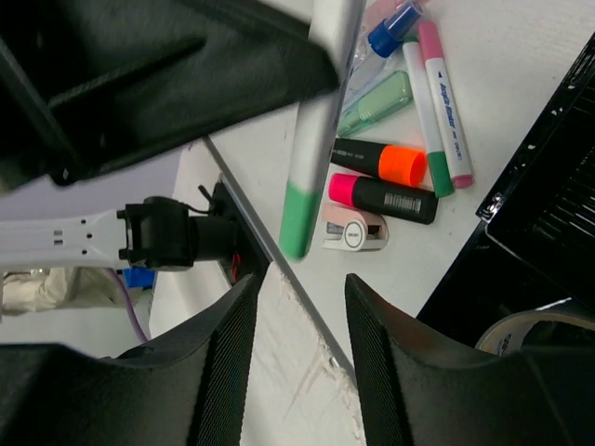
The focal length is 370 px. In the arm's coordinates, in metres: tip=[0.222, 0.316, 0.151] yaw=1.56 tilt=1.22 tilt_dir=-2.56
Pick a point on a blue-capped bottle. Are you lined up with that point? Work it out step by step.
Blue-capped bottle: pixel (395, 23)
Going straight down, the gripper lands at: (444, 263)
Error right in the picture ≈ -0.053 m
Error up in the picture ≈ 0.166 m
Picture right, in the arm's axes = (cos(yaw), sin(yaw)) = (cos(1.56), sin(1.56)) = (0.011, 1.000)
Picture up, in the arm's axes = (-sin(yaw), cos(yaw)) = (-1.000, 0.011)
Move = error right · picture right + error up · picture up = -0.053 · (0.011, 1.000) + 0.166 · (-1.000, 0.011) = (-0.167, -0.051) m
Target = tip + move = (0.222, 0.316) + (-0.167, -0.051) = (0.055, 0.265) m
Distance to move = √((-0.167)² + (-0.051)²) = 0.175 m
Lined up (within 0.02 m)? 0.175 ≥ 0.02, so no
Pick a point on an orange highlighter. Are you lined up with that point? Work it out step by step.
Orange highlighter: pixel (381, 163)
Going straight down, the gripper lands at: (444, 263)
Error right in the picture ≈ -0.075 m
Error up in the picture ≈ 0.070 m
Picture right, in the arm's axes = (cos(yaw), sin(yaw)) = (cos(1.56), sin(1.56)) = (0.011, 1.000)
Picture up, in the arm's axes = (-sin(yaw), cos(yaw)) = (-1.000, 0.011)
Move = error right · picture right + error up · picture up = -0.075 · (0.011, 1.000) + 0.070 · (-1.000, 0.011) = (-0.071, -0.074) m
Target = tip + move = (0.222, 0.316) + (-0.071, -0.074) = (0.151, 0.242) m
Distance to move = √((-0.071)² + (-0.074)²) = 0.103 m
Lined up (within 0.02 m)? 0.103 ≥ 0.02, so no
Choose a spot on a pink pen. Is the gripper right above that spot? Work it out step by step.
Pink pen: pixel (442, 102)
Going straight down, the gripper lands at: (444, 263)
Error right in the picture ≈ -0.027 m
Error up in the picture ≈ 0.105 m
Picture right, in the arm's axes = (cos(yaw), sin(yaw)) = (cos(1.56), sin(1.56)) = (0.011, 1.000)
Picture up, in the arm's axes = (-sin(yaw), cos(yaw)) = (-1.000, 0.011)
Move = error right · picture right + error up · picture up = -0.027 · (0.011, 1.000) + 0.105 · (-1.000, 0.011) = (-0.105, -0.026) m
Target = tip + move = (0.222, 0.316) + (-0.105, -0.026) = (0.117, 0.290) m
Distance to move = √((-0.105)² + (-0.026)²) = 0.108 m
Lined up (within 0.02 m)? 0.108 ≥ 0.02, so no
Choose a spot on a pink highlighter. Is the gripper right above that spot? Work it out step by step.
Pink highlighter: pixel (381, 198)
Going straight down, the gripper lands at: (444, 263)
Error right in the picture ≈ -0.077 m
Error up in the picture ≈ 0.044 m
Picture right, in the arm's axes = (cos(yaw), sin(yaw)) = (cos(1.56), sin(1.56)) = (0.011, 1.000)
Picture up, in the arm's axes = (-sin(yaw), cos(yaw)) = (-1.000, 0.011)
Move = error right · picture right + error up · picture up = -0.077 · (0.011, 1.000) + 0.044 · (-1.000, 0.011) = (-0.045, -0.077) m
Target = tip + move = (0.222, 0.316) + (-0.045, -0.077) = (0.177, 0.239) m
Distance to move = √((-0.045)² + (-0.077)²) = 0.089 m
Lined up (within 0.02 m)? 0.089 ≥ 0.02, so no
